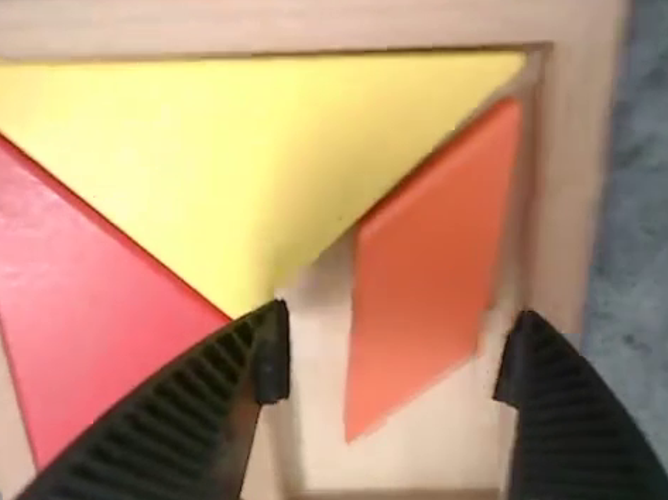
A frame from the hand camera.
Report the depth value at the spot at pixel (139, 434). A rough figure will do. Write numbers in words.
Nine centimetres.
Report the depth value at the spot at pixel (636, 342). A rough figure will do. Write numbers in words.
Fourteen centimetres.
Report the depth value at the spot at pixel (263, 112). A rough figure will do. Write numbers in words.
Eleven centimetres.
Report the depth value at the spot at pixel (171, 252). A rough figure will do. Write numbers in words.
Twelve centimetres.
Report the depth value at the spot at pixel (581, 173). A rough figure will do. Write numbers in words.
Twelve centimetres.
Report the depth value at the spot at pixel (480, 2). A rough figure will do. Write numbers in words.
Eleven centimetres.
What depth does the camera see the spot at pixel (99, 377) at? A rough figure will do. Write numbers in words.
Thirteen centimetres.
